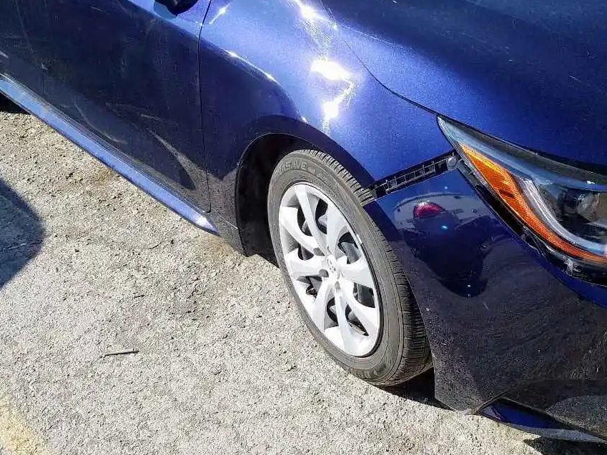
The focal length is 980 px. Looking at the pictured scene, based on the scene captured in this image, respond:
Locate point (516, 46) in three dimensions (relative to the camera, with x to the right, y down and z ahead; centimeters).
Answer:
(53, -45, 236)

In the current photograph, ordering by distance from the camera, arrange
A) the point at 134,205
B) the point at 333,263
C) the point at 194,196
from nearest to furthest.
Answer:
the point at 333,263 < the point at 194,196 < the point at 134,205

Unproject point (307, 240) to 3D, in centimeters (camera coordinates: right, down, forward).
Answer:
(1, 4, 284)

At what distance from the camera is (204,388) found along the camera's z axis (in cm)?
303

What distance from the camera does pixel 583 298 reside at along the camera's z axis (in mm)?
2088

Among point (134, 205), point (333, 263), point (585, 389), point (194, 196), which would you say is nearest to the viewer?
point (585, 389)

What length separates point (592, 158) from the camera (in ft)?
6.90

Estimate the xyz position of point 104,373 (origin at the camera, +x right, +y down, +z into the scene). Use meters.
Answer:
(-0.62, 0.45, 3.15)

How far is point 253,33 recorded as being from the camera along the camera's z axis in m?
2.74

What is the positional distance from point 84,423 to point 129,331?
428 mm

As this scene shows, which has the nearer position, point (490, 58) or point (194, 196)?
point (490, 58)

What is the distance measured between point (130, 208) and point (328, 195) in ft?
5.35

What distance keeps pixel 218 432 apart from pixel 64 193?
67.6 inches

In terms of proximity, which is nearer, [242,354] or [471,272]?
[471,272]

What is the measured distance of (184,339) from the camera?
324cm

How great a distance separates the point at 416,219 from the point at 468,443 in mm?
740

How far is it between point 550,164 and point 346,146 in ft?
1.78

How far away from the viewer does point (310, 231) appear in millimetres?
2815

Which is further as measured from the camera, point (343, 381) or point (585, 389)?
point (343, 381)

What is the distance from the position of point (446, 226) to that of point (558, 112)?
0.37 m

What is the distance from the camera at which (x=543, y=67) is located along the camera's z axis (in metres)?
2.29

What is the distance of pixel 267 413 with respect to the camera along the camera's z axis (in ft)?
9.49

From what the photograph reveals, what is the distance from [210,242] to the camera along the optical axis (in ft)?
12.3
